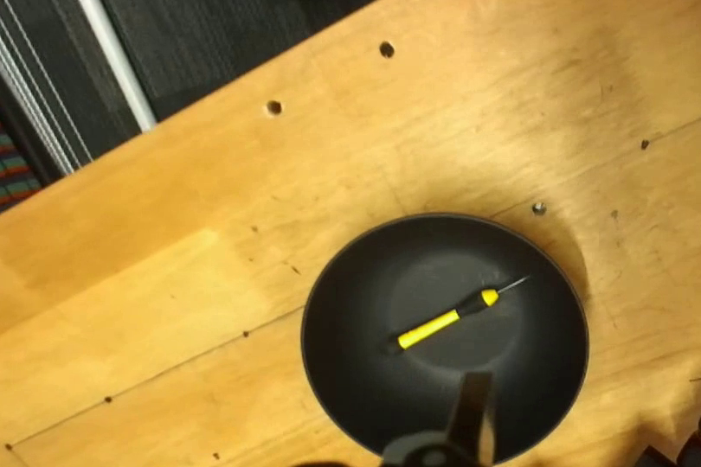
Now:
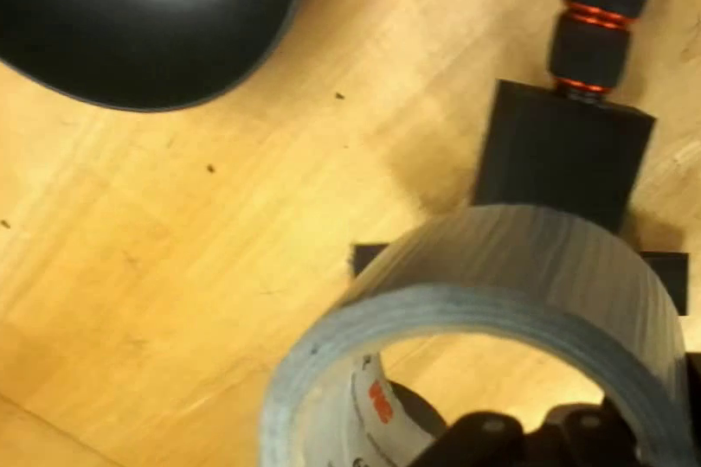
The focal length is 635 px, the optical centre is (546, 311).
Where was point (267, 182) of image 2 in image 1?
out of view
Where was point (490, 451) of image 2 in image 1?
on the gripper
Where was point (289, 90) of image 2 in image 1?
hidden
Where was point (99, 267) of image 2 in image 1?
out of view
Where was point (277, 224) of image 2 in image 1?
out of view
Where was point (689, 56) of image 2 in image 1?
out of view
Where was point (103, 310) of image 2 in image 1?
out of view
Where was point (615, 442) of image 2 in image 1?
on the gripper
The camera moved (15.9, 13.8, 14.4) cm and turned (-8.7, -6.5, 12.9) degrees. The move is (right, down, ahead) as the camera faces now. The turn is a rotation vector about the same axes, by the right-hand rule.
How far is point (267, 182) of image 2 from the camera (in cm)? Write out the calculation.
In image 1: out of view, so can't triangulate
Estimated depth ≈ 37.6 cm
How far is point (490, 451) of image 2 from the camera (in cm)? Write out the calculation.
In image 1: it moves with the camera, so can't triangulate
Estimated depth ≈ 11.4 cm
